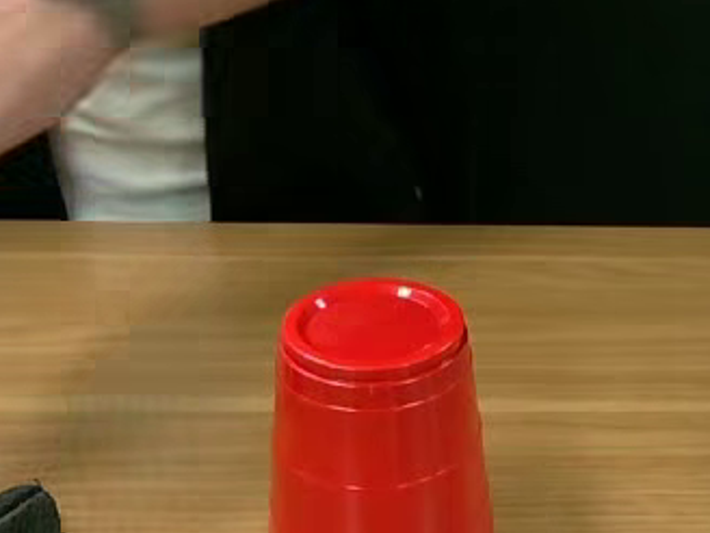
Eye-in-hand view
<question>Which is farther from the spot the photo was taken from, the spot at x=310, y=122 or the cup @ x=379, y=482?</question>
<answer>The spot at x=310, y=122, by depth.</answer>
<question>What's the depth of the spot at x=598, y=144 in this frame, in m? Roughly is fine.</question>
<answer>It's roughly 0.86 metres from the lens.</answer>
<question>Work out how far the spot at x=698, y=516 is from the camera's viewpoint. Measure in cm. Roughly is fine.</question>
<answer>Roughly 35 centimetres from the viewpoint.</answer>
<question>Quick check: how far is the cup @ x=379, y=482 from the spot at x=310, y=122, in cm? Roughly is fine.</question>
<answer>The distance is about 43 centimetres.</answer>
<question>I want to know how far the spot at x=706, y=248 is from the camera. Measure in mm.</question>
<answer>I'd say 582 millimetres.</answer>
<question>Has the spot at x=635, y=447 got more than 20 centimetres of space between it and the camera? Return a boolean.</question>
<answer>true</answer>
